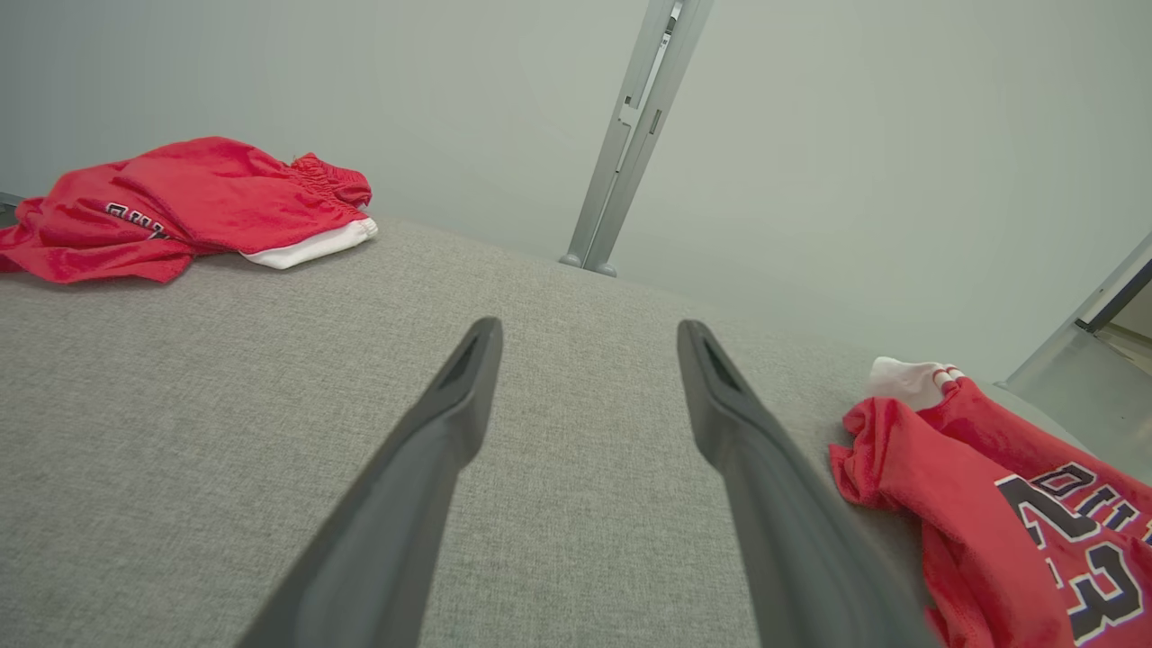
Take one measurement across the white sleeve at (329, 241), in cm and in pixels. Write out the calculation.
True span ~ 9.1 cm
Edge pixels: (257, 262), (377, 228)
Span in the image = sqrt((377 - 257)**2 + (262 - 228)**2) = 125 px
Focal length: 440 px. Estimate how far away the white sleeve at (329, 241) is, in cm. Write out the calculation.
Depth = focal length * true span / span in the image = 440 * 9.1 / 125 = 32.0 cm
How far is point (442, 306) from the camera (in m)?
0.303
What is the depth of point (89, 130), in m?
0.633
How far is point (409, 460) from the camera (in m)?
0.066
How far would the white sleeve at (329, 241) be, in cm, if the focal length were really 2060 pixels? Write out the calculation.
Depth = focal length * true span / span in the image = 2060 * 9.1 / 125 = 150.0 cm
